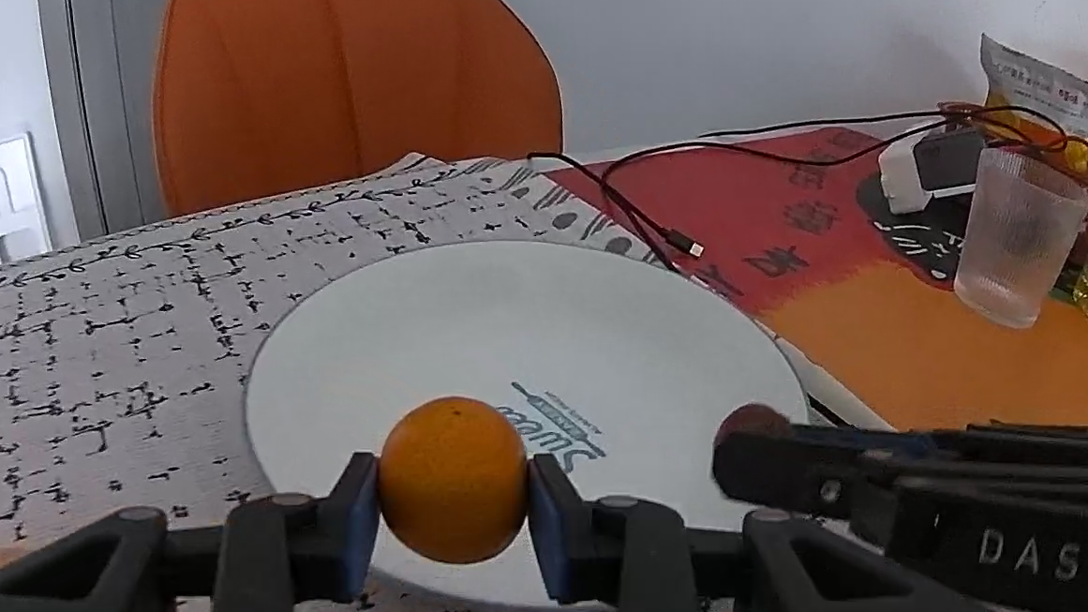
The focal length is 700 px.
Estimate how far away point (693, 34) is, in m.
0.930
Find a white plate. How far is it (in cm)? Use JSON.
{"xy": [618, 365], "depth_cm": 29.8}
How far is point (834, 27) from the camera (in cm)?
72.1
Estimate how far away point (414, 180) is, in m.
0.499
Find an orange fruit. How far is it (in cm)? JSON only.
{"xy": [452, 471], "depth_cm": 13.1}
